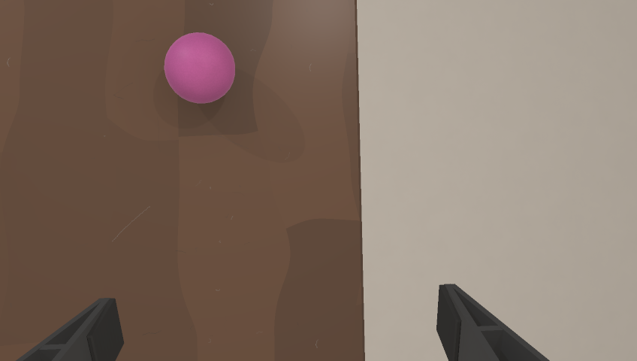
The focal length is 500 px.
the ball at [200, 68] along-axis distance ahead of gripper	0.16m
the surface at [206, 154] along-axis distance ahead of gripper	0.18m
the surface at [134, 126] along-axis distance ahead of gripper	0.18m
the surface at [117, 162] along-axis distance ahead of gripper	0.17m
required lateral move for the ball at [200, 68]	left
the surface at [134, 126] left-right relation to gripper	left
